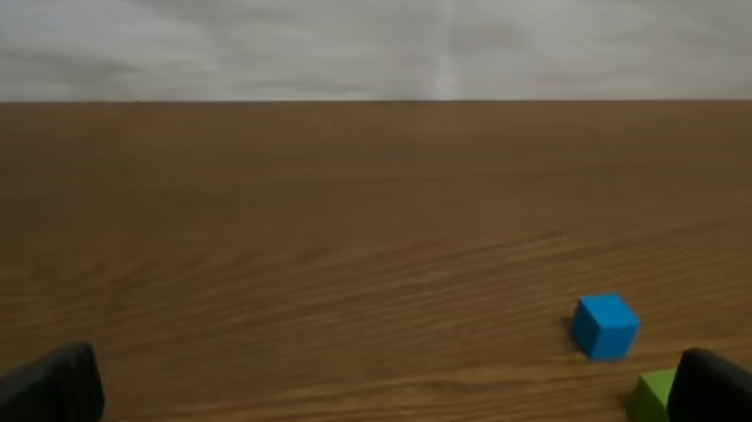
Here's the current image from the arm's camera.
**Question:** From the camera's view, does the green cube at 650,399 add to the count of things on the gripper's right side?
**Answer:** yes

**Question:** If you scatter-plot the objects' pixel coordinates on matplotlib's default y-up axes without inverting them, which of the blue cube at 604,326 or the green cube at 650,399 is plotted lower?
**Answer:** the blue cube

**Question:** Is the right half of the image free of the blue cube at 604,326?
**Answer:** no

**Question:** Suppose the lens faces south horizontally: is the blue cube at 604,326 more to the west or east of the image centre?
**Answer:** west

**Question:** If we cropped this photo down to only its left half, would the green cube at 650,399 still be in it?
**Answer:** no

**Question:** Does a band rising from the image's bottom edge touch the green cube at 650,399 before it touches the blue cube at 604,326?
**Answer:** yes

